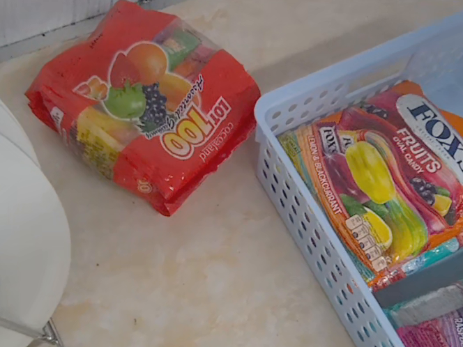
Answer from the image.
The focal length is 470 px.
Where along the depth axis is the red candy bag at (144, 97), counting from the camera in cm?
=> ~38.3 cm
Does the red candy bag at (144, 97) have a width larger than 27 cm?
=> no
